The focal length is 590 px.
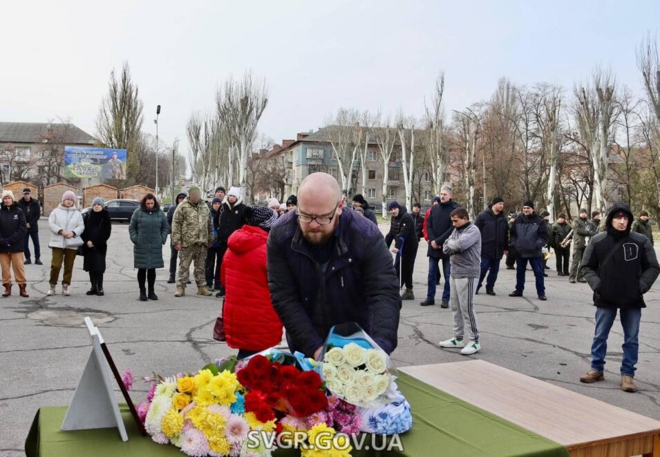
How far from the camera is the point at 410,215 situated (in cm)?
1245

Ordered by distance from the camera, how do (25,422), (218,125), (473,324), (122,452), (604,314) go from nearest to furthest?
1. (122,452)
2. (25,422)
3. (604,314)
4. (473,324)
5. (218,125)

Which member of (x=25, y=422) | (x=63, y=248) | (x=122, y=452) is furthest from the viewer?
(x=63, y=248)

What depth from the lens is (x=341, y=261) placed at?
128 inches

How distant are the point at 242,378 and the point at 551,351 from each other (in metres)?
6.34

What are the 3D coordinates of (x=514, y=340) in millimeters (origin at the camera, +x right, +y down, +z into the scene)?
(2658, 1618, 8484)

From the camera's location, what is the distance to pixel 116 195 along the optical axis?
163ft

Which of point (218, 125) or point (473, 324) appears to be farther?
point (218, 125)

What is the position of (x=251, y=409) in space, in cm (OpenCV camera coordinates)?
(-33, 76, 248)

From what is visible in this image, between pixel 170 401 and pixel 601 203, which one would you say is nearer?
pixel 170 401

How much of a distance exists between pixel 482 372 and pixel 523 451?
1507mm

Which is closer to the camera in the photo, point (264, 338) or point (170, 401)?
point (170, 401)

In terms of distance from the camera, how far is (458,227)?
8.14 meters

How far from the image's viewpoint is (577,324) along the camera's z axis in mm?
9836

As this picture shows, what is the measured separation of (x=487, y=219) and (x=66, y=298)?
8.55 meters

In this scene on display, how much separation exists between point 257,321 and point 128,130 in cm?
5343

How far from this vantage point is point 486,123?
54.4m

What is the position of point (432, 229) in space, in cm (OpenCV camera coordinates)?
(200, 2, 1143)

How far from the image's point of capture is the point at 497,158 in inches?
2053

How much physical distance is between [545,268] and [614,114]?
20.5 meters

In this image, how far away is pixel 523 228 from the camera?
42.7ft

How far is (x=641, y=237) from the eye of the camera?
6242 millimetres

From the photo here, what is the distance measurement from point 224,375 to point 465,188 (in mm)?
50534
